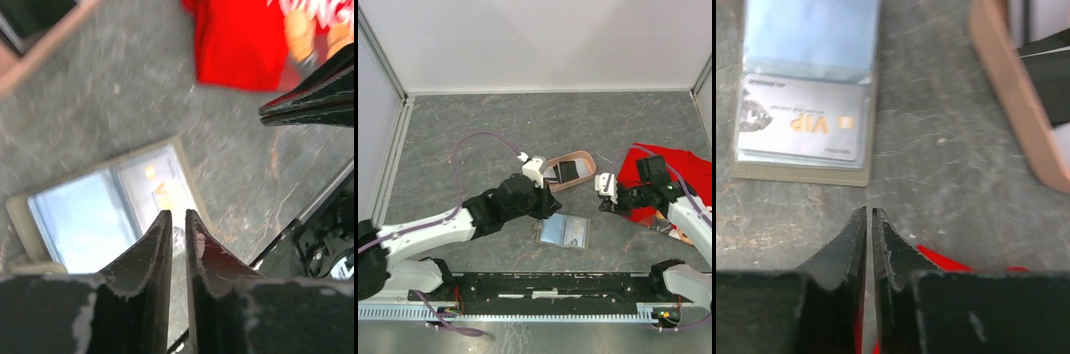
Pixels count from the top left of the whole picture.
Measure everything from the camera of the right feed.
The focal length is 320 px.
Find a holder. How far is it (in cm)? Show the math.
Pixel: (805, 173)
Opposite edges: (741, 84), (876, 93)
Apparent span = √((876 - 741)² + (93 - 84)²) = 135 px
Actual span ≈ 10.0 cm
Distance = focal length × actual span / apparent span = 320 × 10.0 / 135 = 23.7 cm
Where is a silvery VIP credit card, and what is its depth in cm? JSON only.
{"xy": [800, 125], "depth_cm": 23.3}
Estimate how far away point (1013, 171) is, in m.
0.26
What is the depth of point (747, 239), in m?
0.24
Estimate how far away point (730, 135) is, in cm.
23.9
